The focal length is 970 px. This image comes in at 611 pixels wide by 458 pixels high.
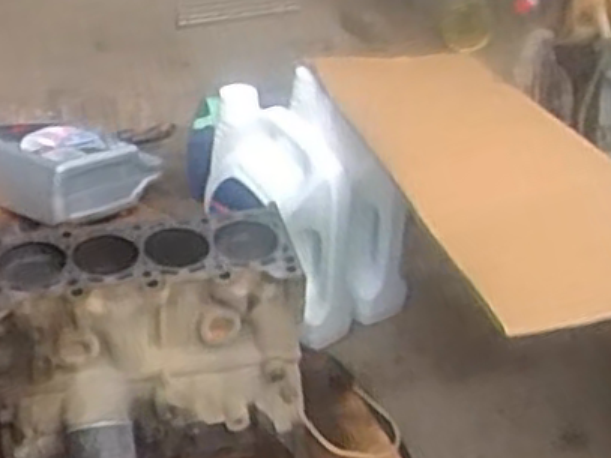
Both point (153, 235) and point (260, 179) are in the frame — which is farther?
point (260, 179)

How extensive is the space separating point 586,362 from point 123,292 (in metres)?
0.571

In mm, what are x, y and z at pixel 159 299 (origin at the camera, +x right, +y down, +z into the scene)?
(-151, 73, 996)

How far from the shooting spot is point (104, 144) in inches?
61.15

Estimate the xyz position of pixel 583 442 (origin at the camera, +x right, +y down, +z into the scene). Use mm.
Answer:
(323, 249, 1143)

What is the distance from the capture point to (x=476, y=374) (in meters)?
1.252

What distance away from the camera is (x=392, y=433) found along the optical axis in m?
1.099

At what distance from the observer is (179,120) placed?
1800 mm

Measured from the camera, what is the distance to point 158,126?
1.773 meters

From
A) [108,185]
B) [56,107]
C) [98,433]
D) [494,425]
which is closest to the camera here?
[98,433]

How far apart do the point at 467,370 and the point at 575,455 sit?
204 mm

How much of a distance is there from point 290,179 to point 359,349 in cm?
25.4

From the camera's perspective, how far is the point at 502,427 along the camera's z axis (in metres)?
1.162

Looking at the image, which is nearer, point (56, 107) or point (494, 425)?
point (494, 425)

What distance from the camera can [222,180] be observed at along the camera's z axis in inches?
50.33

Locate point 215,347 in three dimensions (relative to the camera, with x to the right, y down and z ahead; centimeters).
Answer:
(-9.7, 12.7, 103.8)

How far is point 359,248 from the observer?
1.309 metres

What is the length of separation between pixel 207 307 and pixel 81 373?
14.8 centimetres

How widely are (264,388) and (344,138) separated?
1.155 ft

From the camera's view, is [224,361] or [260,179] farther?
[260,179]

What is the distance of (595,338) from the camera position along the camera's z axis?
45.95 inches

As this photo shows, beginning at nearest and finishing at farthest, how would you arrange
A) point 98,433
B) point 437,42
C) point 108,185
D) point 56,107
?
point 98,433 → point 108,185 → point 56,107 → point 437,42

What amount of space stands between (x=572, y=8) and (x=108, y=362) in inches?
37.34
